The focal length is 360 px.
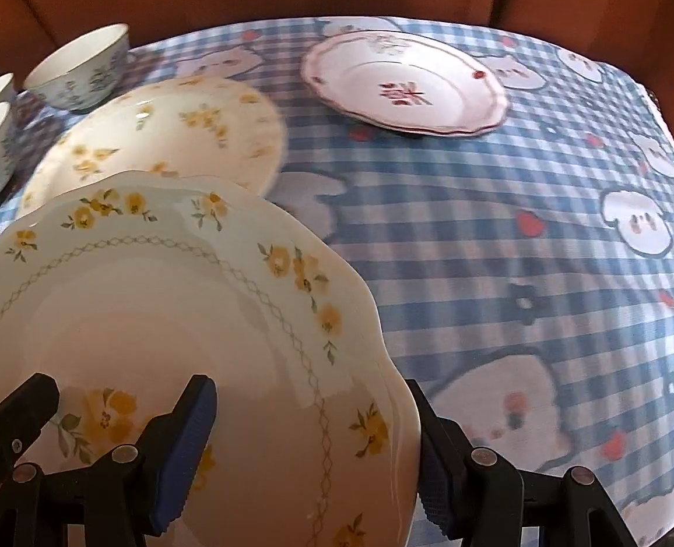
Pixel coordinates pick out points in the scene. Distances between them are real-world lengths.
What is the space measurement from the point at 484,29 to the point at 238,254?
0.477 m

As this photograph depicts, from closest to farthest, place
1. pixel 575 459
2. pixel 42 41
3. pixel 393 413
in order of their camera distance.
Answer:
pixel 393 413 < pixel 575 459 < pixel 42 41

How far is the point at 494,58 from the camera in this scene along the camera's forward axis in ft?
1.198

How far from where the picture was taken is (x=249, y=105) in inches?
9.09

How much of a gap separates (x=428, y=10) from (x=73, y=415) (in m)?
0.545

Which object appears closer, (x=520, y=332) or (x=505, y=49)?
(x=520, y=332)

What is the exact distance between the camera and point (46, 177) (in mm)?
203

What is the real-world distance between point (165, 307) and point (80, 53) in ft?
1.265

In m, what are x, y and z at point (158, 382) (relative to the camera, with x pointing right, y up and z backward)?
(-0.066, -0.041, -0.118)

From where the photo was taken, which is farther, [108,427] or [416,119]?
[416,119]

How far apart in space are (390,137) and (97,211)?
8.54 inches

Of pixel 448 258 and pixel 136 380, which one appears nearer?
pixel 136 380

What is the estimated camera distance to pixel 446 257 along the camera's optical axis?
214 millimetres

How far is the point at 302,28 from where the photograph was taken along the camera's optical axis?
1.205ft

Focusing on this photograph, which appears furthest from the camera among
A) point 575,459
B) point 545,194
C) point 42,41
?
point 42,41

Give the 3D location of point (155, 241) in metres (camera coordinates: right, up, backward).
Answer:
(-0.073, 0.014, -0.132)

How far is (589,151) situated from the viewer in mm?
288

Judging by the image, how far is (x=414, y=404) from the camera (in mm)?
93

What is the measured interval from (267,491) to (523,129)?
13.68 inches

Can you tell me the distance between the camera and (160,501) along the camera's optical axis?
58 millimetres

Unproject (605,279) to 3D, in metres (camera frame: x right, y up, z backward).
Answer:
(0.201, -0.001, -0.212)

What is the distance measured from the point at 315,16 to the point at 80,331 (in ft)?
1.503

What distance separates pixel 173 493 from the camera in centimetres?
6.6
